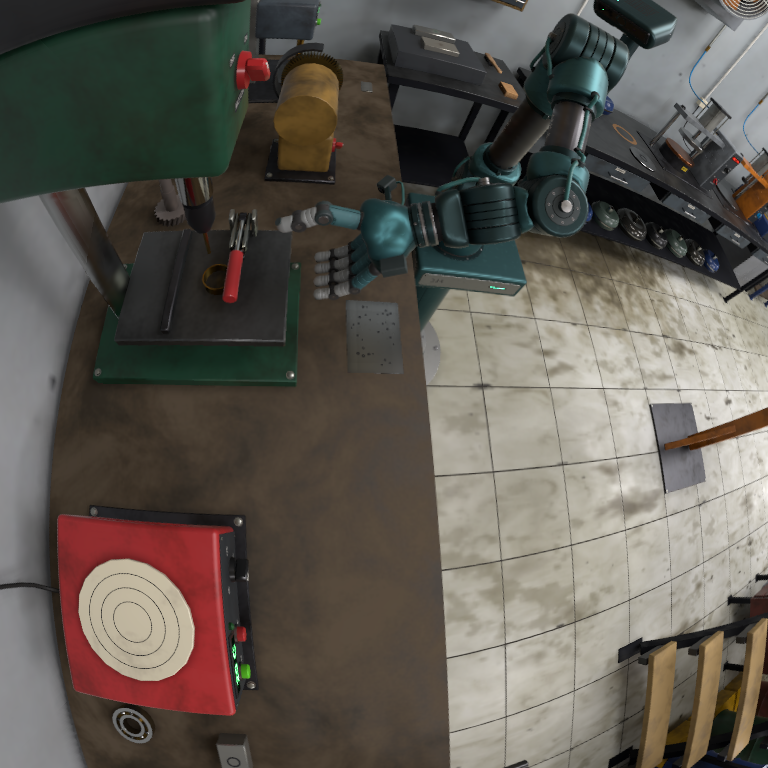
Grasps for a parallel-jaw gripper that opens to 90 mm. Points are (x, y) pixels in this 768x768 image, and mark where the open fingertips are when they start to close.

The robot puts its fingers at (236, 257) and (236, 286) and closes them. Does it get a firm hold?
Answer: No

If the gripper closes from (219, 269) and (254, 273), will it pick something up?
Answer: Yes

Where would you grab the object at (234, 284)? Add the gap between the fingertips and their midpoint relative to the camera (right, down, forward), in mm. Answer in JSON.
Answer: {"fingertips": [[224, 261], [251, 261]], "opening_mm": 45, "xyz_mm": [-235, -197, 575]}

